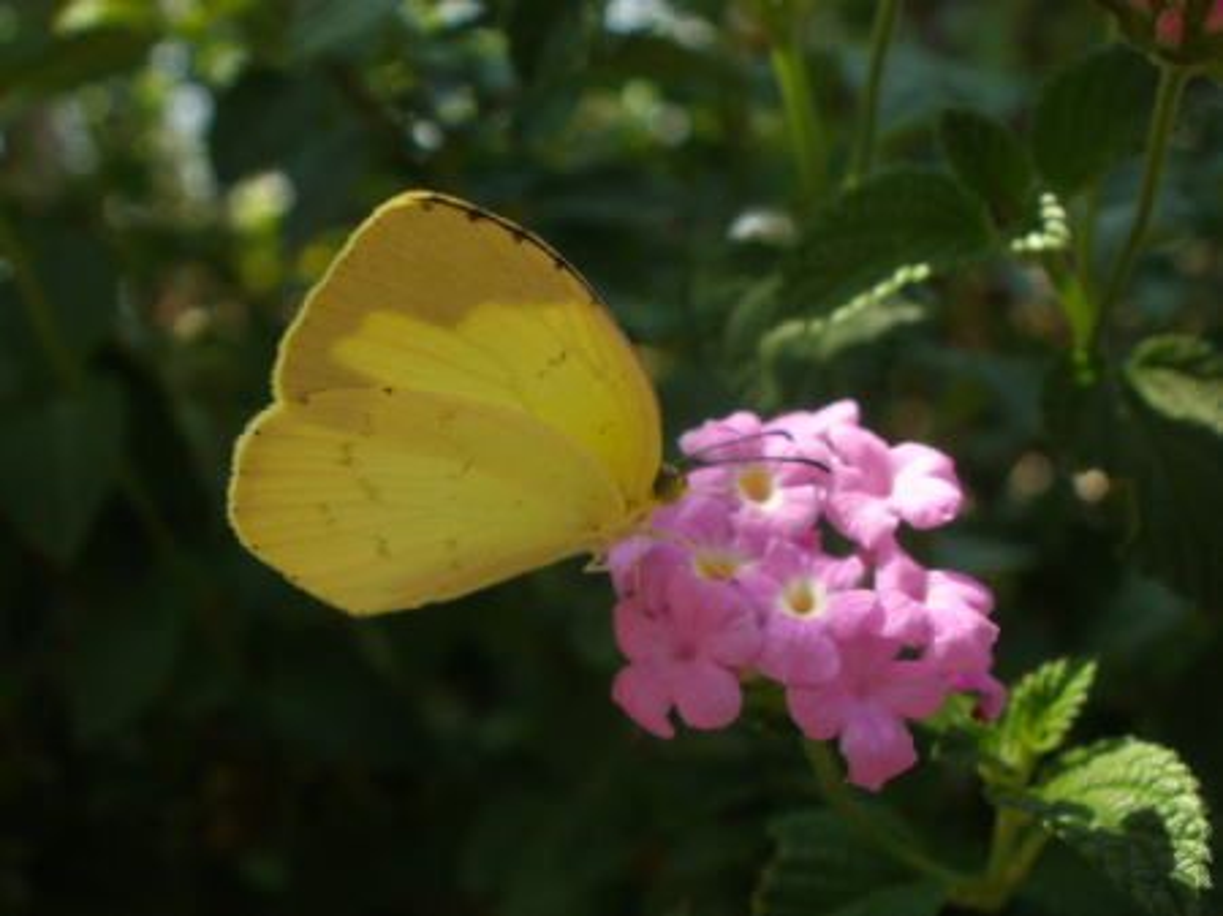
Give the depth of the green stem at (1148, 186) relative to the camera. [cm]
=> ~18.0 centimetres
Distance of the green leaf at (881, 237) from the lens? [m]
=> ~0.186 metres
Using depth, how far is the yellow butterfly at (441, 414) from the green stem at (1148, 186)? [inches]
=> ~1.9 inches
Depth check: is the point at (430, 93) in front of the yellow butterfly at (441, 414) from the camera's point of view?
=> No
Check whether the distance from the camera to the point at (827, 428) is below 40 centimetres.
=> Yes
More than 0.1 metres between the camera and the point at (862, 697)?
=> Yes
